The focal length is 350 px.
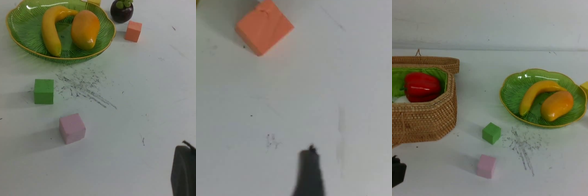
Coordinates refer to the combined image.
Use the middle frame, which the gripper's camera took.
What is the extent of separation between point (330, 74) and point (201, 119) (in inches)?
4.98

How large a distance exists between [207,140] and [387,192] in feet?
0.57

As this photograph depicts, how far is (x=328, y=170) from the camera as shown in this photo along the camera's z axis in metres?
0.34

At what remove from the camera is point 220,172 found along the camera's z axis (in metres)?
0.32

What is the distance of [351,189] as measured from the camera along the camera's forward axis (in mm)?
342

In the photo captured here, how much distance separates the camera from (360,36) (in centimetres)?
34.0

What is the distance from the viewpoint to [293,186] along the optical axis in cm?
33.0

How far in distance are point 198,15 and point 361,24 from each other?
0.15 m

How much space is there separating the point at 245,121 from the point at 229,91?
0.103 ft

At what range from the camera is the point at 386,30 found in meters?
0.34

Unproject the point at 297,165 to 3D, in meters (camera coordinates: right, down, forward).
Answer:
(0.003, 0.063, 0.333)

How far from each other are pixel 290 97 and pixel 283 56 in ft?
0.13

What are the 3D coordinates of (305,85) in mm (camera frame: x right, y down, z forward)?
(11, -12, 332)

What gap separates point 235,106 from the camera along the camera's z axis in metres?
0.32

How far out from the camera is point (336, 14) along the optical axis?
33.6 cm

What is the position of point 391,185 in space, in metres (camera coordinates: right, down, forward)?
(0.090, 0.082, 0.348)

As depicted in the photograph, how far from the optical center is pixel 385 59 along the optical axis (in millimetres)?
345

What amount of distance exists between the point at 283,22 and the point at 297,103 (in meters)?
0.08
